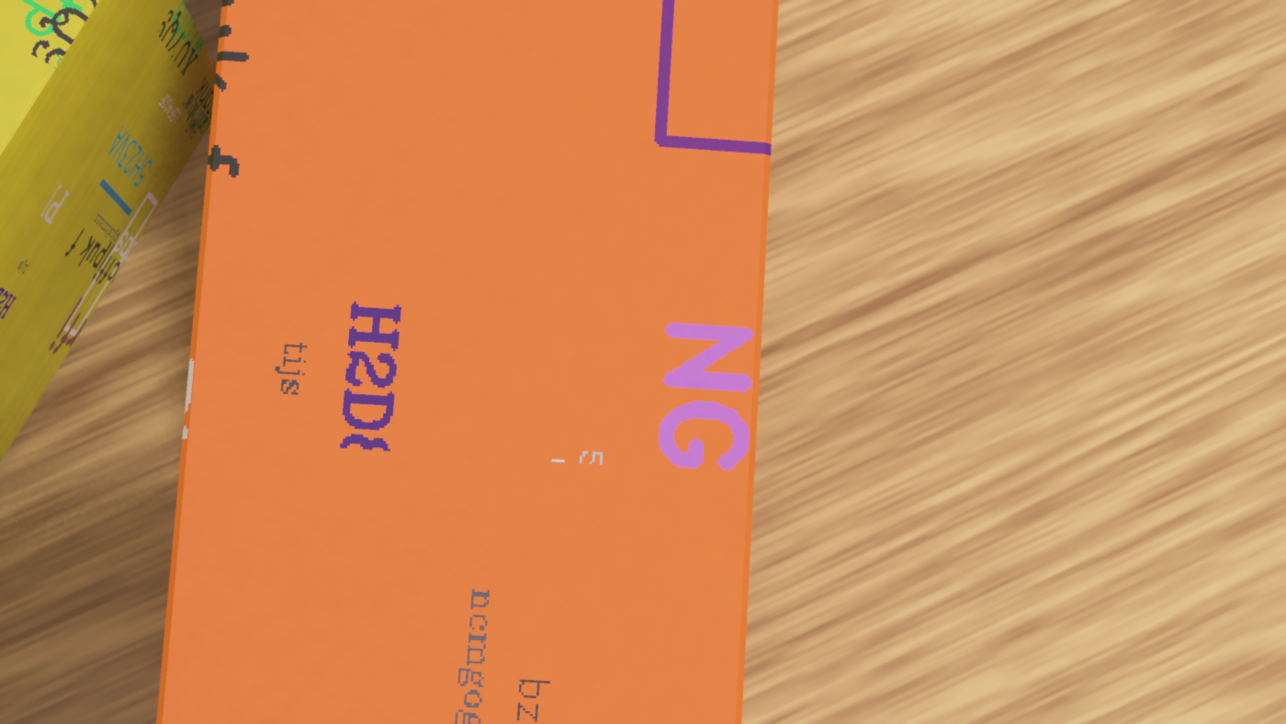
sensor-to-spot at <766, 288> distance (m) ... 0.32
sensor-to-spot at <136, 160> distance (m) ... 0.30
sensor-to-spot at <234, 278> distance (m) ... 0.24
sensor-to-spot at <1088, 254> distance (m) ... 0.33
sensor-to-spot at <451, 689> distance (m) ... 0.24
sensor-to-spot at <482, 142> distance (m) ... 0.25
